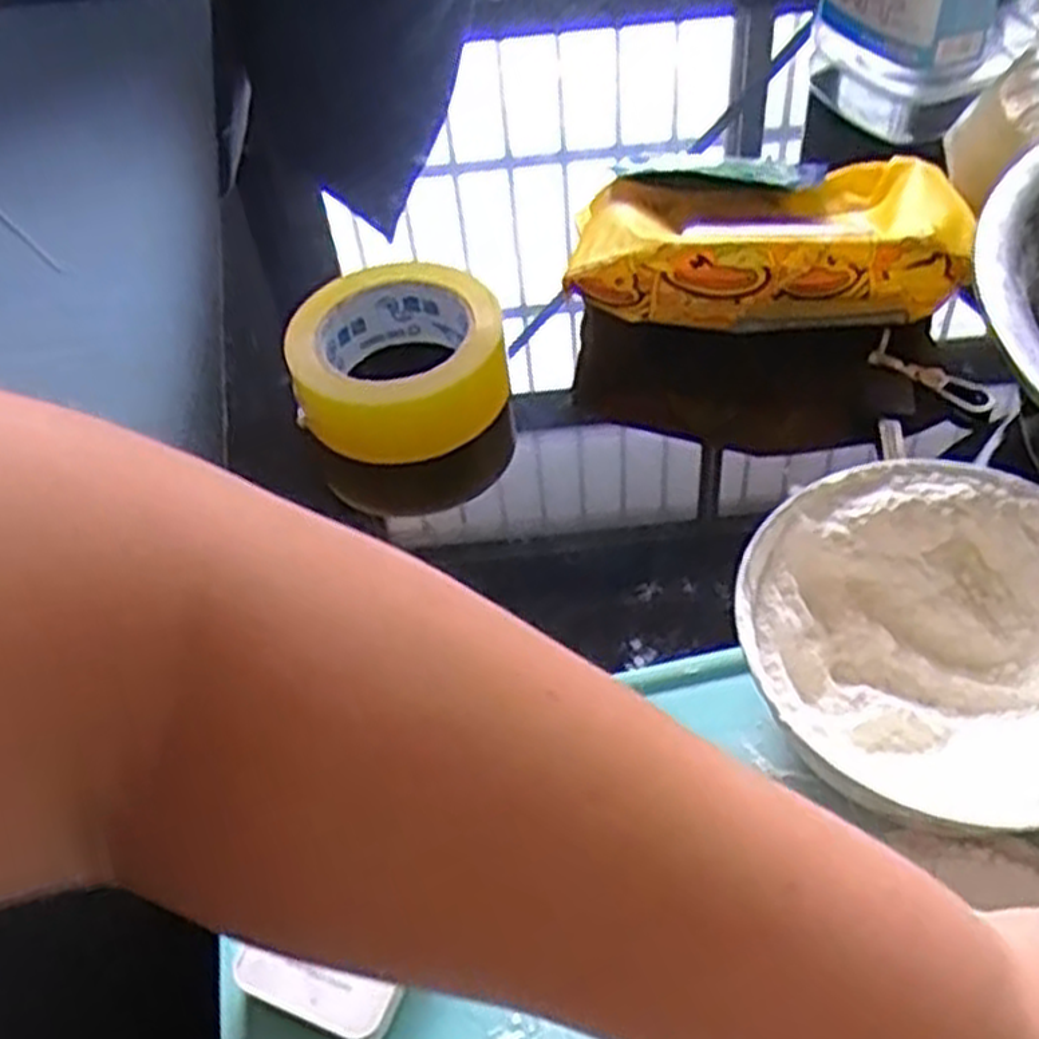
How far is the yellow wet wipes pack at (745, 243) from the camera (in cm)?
54.6
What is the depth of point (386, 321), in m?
0.51
